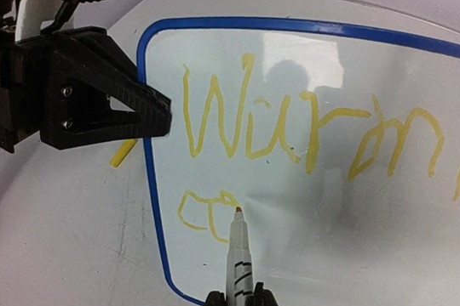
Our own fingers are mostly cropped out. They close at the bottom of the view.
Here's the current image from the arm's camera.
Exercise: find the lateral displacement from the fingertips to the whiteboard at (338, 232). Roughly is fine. Right: 0.05 m
